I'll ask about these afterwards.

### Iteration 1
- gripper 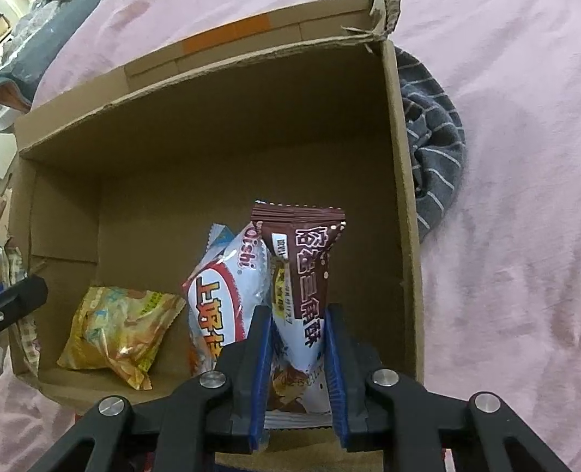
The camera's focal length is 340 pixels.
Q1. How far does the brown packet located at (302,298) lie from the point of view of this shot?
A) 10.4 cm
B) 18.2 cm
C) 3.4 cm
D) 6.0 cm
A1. A) 10.4 cm

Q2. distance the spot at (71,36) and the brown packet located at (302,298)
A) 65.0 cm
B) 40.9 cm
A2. A) 65.0 cm

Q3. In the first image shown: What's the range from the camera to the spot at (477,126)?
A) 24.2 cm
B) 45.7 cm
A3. A) 24.2 cm


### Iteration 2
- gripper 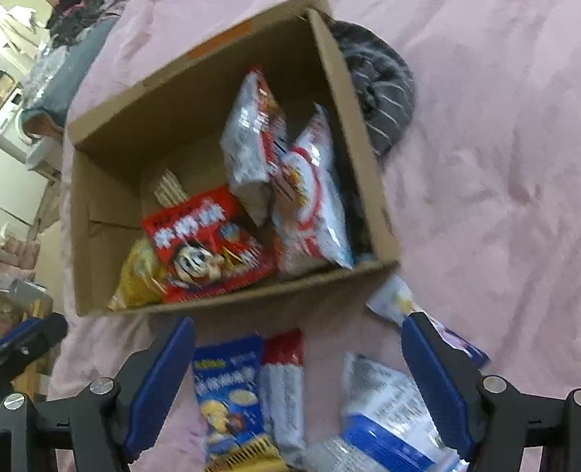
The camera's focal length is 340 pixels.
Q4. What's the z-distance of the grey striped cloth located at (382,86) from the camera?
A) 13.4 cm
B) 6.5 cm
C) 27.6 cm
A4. C) 27.6 cm

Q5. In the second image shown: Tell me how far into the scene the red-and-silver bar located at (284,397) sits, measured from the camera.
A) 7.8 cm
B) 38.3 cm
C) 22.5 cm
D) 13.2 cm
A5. C) 22.5 cm

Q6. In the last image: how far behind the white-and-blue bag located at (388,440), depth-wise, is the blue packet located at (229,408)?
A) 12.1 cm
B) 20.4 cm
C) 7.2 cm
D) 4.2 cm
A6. C) 7.2 cm

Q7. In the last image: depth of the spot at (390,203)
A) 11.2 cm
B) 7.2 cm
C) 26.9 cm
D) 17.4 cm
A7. C) 26.9 cm

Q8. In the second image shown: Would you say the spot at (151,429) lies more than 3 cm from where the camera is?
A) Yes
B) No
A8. A) Yes

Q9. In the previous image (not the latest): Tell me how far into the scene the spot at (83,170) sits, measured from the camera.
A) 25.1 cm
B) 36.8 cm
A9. A) 25.1 cm

